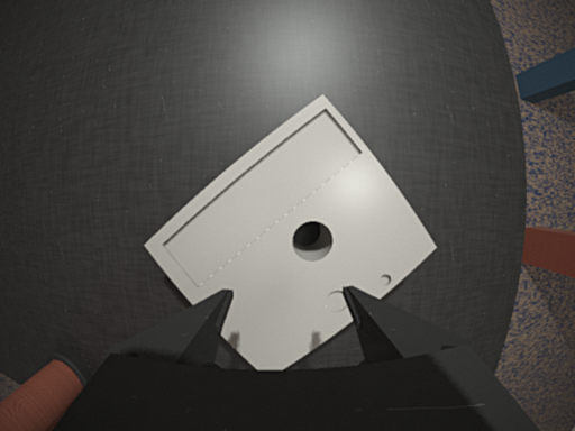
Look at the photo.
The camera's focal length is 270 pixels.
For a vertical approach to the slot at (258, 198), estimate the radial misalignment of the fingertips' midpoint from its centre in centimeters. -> 4.9
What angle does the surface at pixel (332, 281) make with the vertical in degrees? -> 90
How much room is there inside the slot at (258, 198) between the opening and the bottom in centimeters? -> 0.4
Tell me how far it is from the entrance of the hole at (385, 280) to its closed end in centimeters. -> 0.4
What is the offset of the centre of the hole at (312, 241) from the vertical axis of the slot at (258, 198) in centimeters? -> 5.0
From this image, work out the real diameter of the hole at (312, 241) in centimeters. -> 3.0
